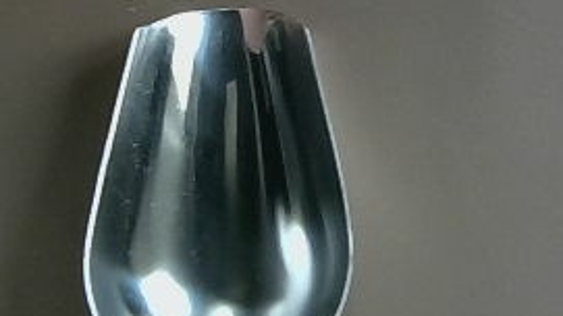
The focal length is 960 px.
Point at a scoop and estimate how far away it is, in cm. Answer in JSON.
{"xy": [221, 235], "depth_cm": 35.5}
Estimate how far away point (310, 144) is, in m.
0.355
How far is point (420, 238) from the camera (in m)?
0.376
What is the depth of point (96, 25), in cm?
40.0
